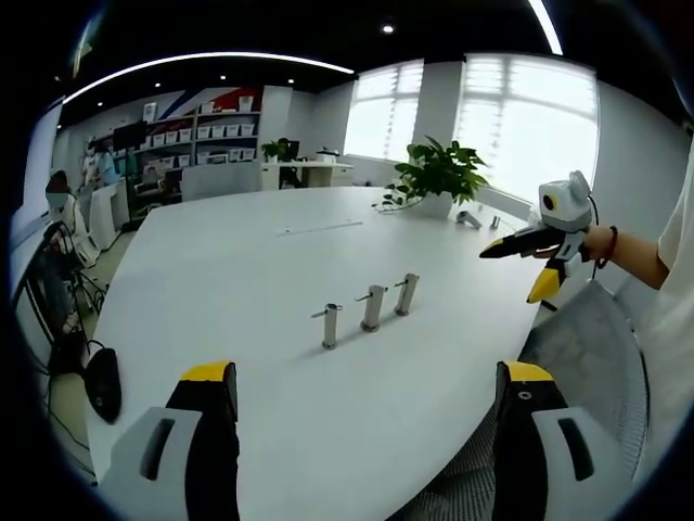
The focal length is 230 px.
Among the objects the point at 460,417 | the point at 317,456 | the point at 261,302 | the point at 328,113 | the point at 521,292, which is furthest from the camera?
the point at 328,113

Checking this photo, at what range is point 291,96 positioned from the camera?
4.280 m

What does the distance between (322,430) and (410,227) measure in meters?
0.704

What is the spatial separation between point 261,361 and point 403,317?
0.217 metres

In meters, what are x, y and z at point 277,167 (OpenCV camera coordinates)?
(-1.143, -1.298, 2.724)

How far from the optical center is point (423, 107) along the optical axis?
8.435 ft

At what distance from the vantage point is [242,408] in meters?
0.174

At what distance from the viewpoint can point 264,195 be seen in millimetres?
962

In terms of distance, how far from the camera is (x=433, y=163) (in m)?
0.870

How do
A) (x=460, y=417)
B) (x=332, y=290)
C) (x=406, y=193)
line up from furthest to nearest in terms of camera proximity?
1. (x=406, y=193)
2. (x=332, y=290)
3. (x=460, y=417)

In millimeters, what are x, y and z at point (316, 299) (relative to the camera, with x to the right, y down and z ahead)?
(-74, 54, 359)

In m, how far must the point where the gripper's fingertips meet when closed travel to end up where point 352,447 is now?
0.119

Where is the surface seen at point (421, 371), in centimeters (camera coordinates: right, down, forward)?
(7.2, 13.2, 25.6)

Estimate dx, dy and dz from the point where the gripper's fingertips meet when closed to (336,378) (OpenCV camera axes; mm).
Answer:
(-33, 68, 118)

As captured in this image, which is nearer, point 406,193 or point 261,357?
point 261,357

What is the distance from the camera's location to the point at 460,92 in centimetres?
209.4

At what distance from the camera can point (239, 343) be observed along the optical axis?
249mm

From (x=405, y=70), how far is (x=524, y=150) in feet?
7.633

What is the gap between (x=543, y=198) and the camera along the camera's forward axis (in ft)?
0.773

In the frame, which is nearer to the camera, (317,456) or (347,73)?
(317,456)

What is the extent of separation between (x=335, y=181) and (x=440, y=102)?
6.383ft

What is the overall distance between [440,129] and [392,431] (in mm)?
3153

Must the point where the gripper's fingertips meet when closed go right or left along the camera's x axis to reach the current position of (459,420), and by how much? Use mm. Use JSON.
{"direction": "right", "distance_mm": 102}

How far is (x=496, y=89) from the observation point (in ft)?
5.775

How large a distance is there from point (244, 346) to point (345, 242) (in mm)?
381

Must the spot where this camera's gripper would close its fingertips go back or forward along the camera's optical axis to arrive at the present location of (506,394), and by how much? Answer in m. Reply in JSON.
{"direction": "back", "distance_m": 0.044}

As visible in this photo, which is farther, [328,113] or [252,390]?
[328,113]
